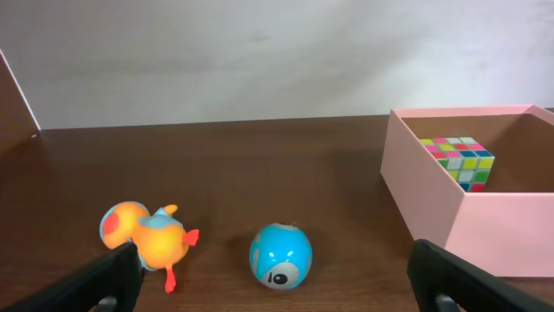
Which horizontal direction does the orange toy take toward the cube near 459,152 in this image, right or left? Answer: right
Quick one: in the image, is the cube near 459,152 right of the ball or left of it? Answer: right
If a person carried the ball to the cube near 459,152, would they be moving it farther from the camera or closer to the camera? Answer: farther
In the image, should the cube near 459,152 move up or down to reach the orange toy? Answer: down
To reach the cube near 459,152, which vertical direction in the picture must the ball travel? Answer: up
